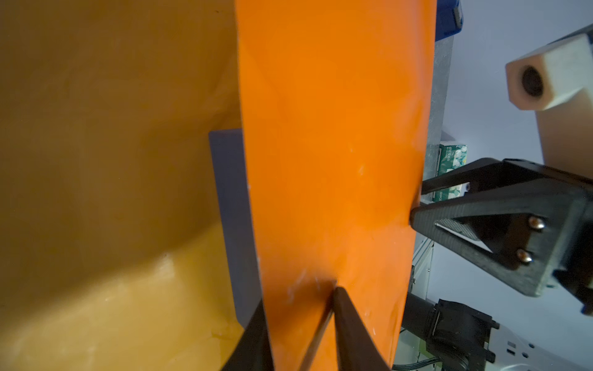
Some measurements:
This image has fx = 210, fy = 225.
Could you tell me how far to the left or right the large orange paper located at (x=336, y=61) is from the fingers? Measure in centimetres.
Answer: 1.2 cm right
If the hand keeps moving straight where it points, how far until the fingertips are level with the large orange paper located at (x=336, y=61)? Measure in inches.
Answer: 0.4 in
